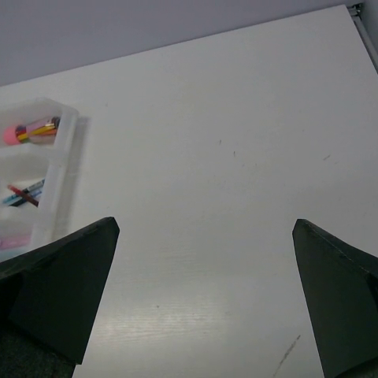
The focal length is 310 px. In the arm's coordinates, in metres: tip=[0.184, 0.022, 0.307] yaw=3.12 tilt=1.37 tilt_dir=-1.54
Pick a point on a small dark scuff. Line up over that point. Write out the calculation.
Small dark scuff: pixel (285, 354)
Where the gripper would land: (265, 306)
Offset right in the image ≈ 0.022 m
Offset up in the image ≈ -0.057 m
Image right, in the arm's axes = (cos(yaw), sin(yaw)) = (cos(3.12), sin(3.12)) = (-1.000, 0.022)
Image up, in the arm's axes = (-sin(yaw), cos(yaw)) = (-0.022, -1.000)
Move = offset right × image right + offset up × image up = 0.022 × (-1.000, 0.022) + (-0.057) × (-0.022, -1.000) = (-0.021, 0.057) m
New position = tip + move = (0.184, 0.022) + (-0.021, 0.057) = (0.163, 0.079) m
Length of the move = √((-0.021)² + 0.057²) = 0.061 m
Lined up before the move (within 0.02 m)? 0.061 ≥ 0.02, so no
